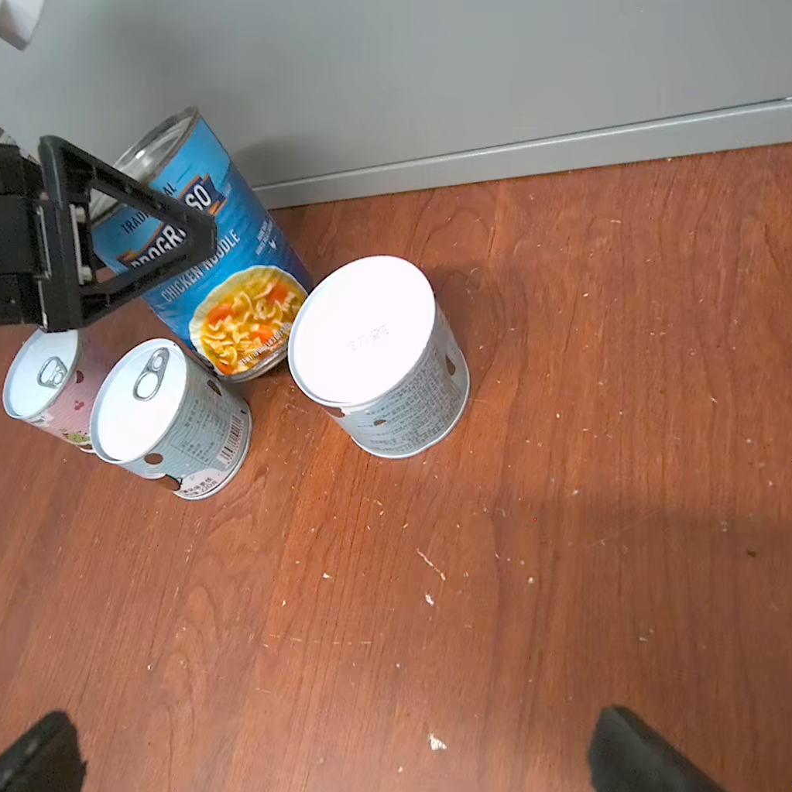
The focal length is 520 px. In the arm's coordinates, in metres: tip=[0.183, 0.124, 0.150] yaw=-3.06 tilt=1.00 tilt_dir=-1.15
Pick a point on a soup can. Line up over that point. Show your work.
Soup can: pixel (232, 261)
Going straight down, the gripper lands at: (493, 720)
Offset right in the image ≈ -0.088 m
Offset up in the image ≈ 0.196 m
Image right, in the arm's axes = (cos(yaw), sin(yaw)) = (cos(-3.06), sin(-3.06)) = (-0.997, -0.082)
Image up, in the arm's axes = (-sin(yaw), cos(yaw)) = (0.082, -0.997)
Move = offset right × image right + offset up × image up = -0.088 × (-0.997, -0.082) + 0.196 × (0.082, -0.997) = (0.104, -0.188) m
New position = tip + move = (0.183, 0.124) + (0.104, -0.188) = (0.287, -0.064) m
Length of the move = √(0.104² + (-0.188)²) = 0.215 m
Lined up already (within 0.02 m)? 0.215 ≥ 0.02, so no
